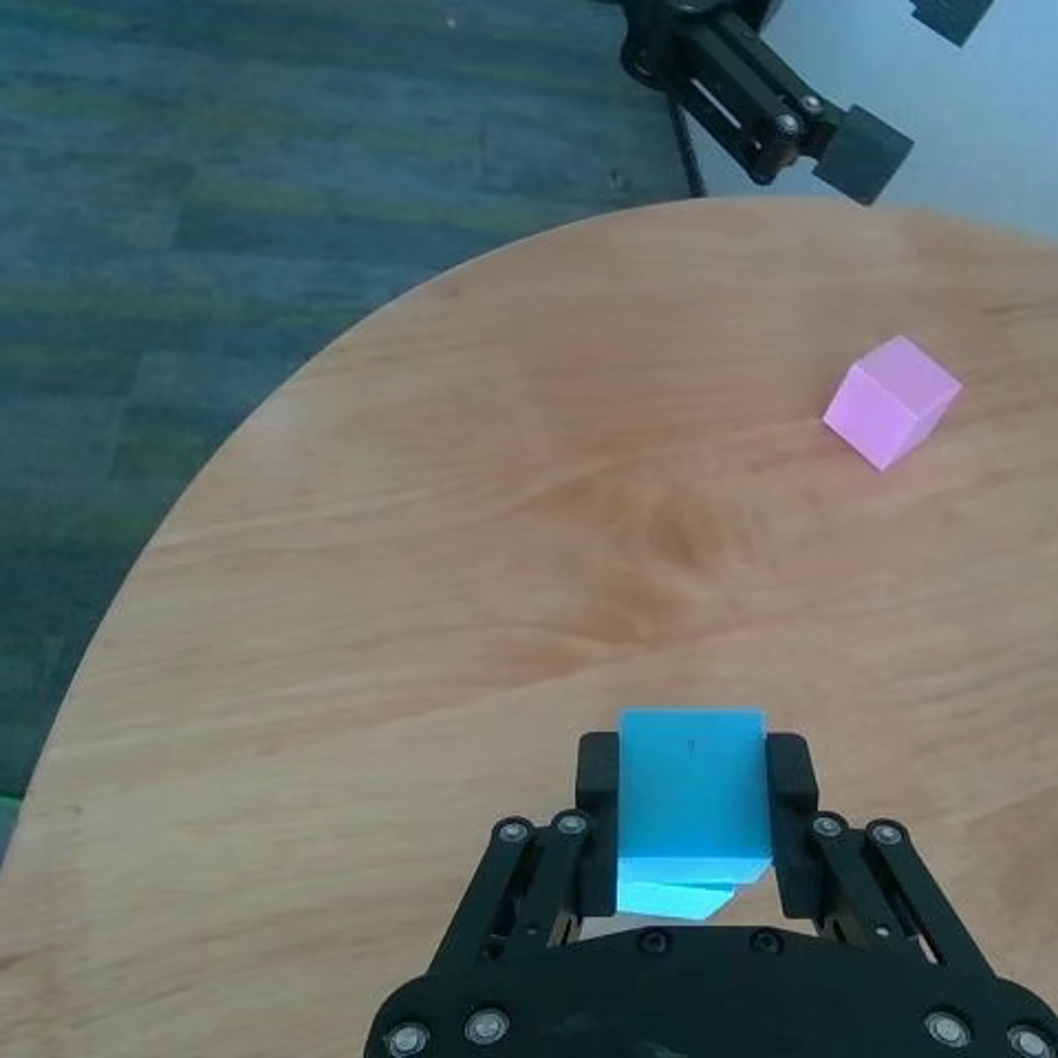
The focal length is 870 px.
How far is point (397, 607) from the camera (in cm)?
25.2
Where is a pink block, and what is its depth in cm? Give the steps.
Pixel: (895, 391)
Edge pixels: (851, 445), (928, 355)
Apparent size = √((928 - 851)² + (445 - 355)²) = 118 px
Actual size ≈ 4.2 cm
Depth = focal length · actual size / apparent size = 870 · 4.2 / 118 = 31.0 cm
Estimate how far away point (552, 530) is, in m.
0.278
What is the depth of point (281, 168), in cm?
150.2
